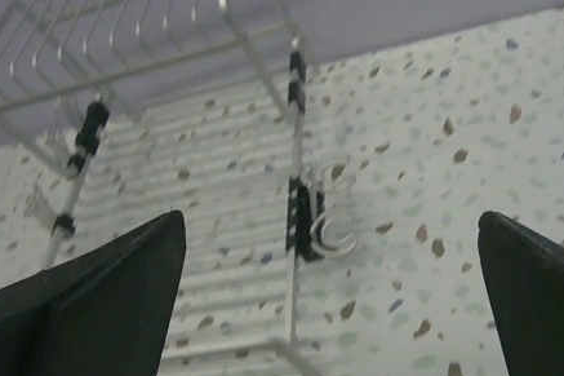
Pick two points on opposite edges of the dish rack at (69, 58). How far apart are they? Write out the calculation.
Physical size ≈ 31.8 cm
Edges: (48, 245), (304, 127)
Size in the image = √((304 - 48)² + (245 - 127)²) = 282 px
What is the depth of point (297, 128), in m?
0.564
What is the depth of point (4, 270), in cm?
66.6
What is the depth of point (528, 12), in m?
0.657
